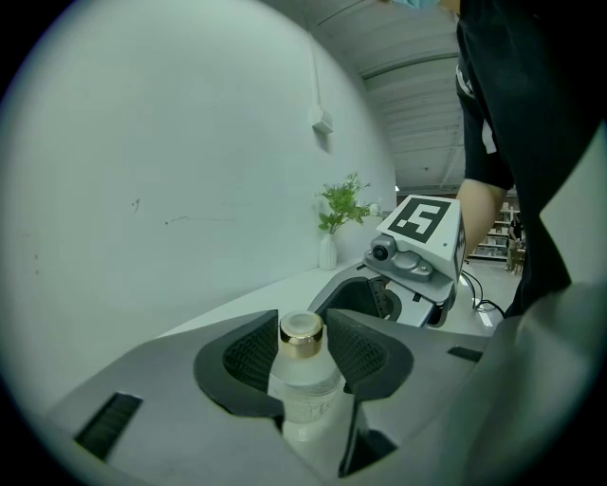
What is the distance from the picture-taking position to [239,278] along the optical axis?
331 millimetres

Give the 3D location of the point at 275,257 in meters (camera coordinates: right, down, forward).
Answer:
(-0.085, 0.045, 0.409)

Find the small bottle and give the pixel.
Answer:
(306,387)

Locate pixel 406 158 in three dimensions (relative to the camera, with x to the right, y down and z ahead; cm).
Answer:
(239.5, -199.4, 267.2)

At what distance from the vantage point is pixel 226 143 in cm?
27.6

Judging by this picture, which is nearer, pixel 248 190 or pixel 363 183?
pixel 248 190

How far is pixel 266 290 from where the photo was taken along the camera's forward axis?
14.38 inches

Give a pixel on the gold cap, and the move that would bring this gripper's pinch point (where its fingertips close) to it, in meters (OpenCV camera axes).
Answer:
(302,332), offset (-0.010, 0.012, -0.017)

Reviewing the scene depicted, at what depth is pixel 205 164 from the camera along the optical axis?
252mm

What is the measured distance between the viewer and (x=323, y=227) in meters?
0.50

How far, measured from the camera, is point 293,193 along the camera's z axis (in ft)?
1.45

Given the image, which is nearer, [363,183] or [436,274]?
[436,274]

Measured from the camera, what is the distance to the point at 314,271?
505 mm

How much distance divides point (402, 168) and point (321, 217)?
4.22 meters

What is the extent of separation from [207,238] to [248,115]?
0.35 m

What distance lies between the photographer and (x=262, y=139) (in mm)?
343

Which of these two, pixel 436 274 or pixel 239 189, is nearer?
pixel 436 274

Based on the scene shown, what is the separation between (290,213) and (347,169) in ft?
1.57

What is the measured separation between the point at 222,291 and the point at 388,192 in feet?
5.82
